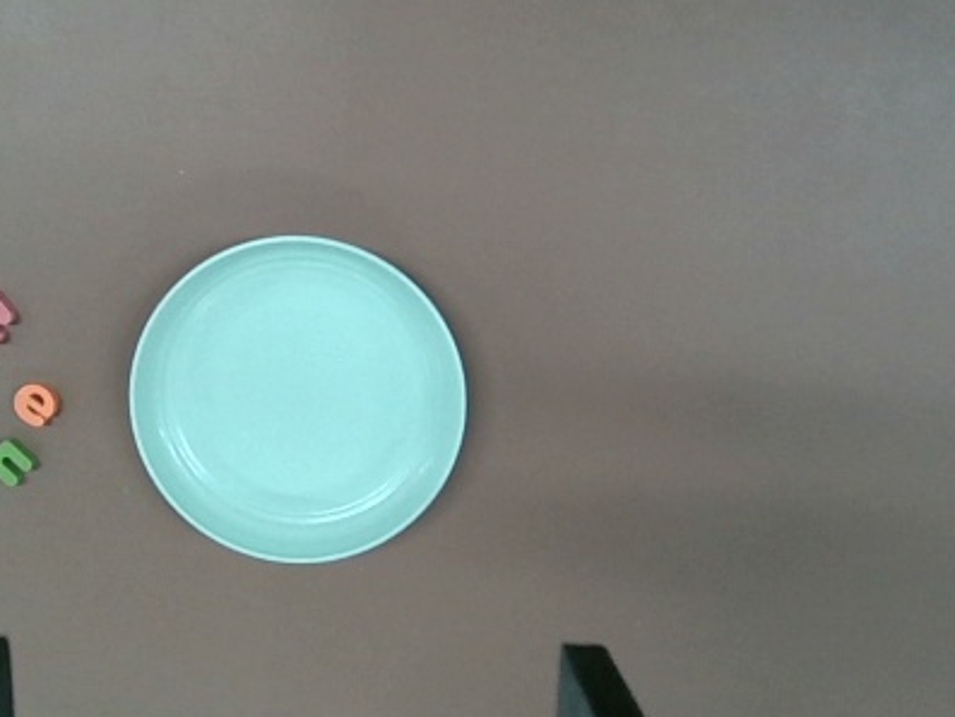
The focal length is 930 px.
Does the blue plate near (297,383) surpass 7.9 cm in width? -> yes
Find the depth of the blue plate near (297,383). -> Estimated at 56.7 cm.
